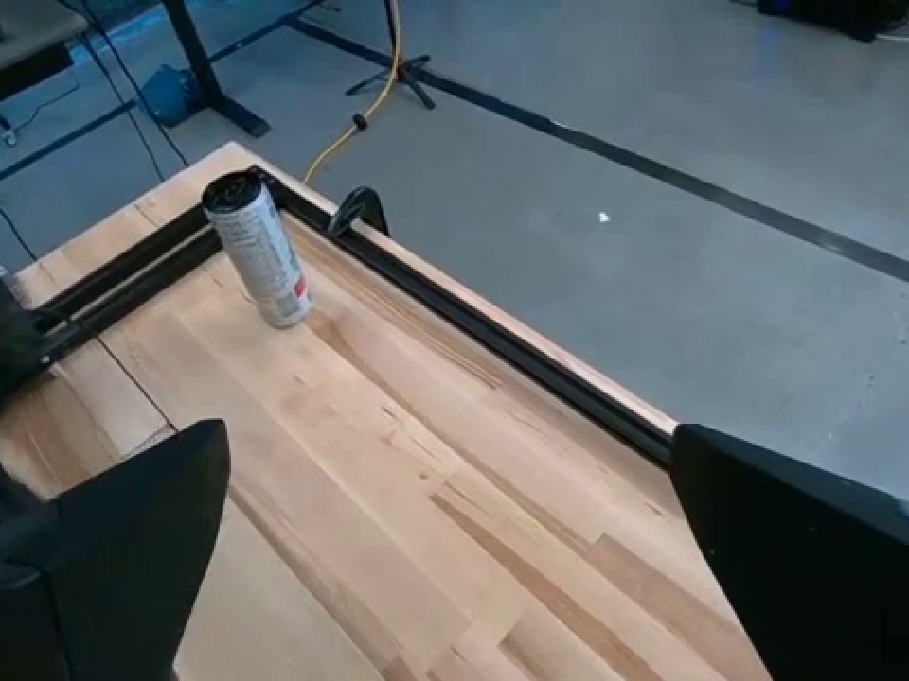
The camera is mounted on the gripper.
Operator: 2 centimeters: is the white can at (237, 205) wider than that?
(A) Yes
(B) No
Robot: A
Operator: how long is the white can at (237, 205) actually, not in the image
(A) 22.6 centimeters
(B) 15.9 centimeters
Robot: B
